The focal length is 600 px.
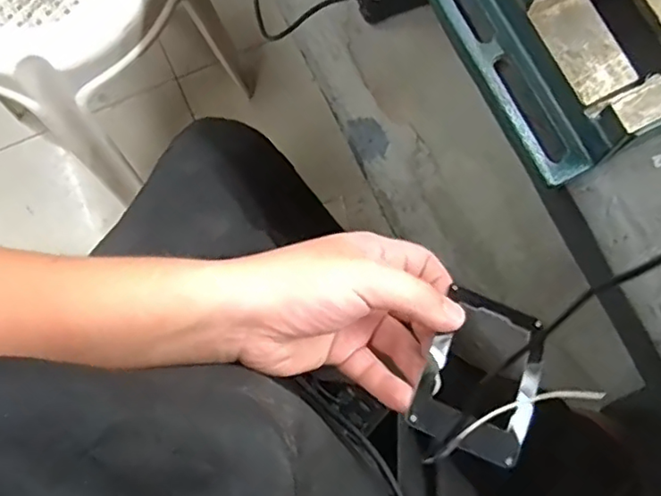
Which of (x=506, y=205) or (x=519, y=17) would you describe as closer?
(x=519, y=17)

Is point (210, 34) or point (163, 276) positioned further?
point (210, 34)

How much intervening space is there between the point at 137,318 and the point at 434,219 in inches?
33.95

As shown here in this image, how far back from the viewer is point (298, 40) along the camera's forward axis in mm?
1168

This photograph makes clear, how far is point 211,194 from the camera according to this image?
24.19 inches

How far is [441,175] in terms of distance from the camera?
44.72 inches

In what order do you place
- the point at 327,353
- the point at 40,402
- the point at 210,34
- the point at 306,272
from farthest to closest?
the point at 210,34 → the point at 327,353 → the point at 306,272 → the point at 40,402

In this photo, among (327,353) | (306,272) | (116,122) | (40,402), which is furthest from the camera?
(116,122)

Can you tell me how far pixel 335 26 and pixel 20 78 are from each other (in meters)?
0.64

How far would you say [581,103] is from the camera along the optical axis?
13.29 inches

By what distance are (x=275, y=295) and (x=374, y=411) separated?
0.20 metres

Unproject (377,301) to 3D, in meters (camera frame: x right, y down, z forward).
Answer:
(0.027, 0.030, 0.338)

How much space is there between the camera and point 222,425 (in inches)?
10.68

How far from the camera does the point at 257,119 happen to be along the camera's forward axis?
118.5cm

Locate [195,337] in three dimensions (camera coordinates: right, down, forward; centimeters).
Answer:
(-7.6, 5.1, 33.6)

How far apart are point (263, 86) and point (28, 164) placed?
0.50m

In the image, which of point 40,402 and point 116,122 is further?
point 116,122

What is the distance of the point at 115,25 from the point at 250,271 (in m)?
0.52

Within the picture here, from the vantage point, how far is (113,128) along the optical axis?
47.10 inches

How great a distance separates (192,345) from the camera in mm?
338

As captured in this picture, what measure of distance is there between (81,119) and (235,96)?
1.400 ft

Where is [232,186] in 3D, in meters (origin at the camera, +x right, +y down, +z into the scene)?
(-0.102, -0.065, 0.619)

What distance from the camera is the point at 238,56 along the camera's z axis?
1158 millimetres
